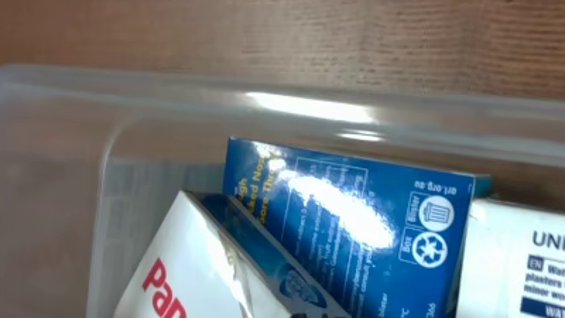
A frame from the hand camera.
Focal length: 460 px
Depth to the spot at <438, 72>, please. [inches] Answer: 6.0 in or so.
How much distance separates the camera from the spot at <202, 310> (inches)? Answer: It's 4.7 in away.
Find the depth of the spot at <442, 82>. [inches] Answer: Close to 5.9 in.
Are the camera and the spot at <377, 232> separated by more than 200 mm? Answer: nope
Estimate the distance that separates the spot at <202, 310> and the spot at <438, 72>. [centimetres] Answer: Close to 10.5 cm.
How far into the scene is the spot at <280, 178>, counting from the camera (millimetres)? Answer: It's about 139 mm away.
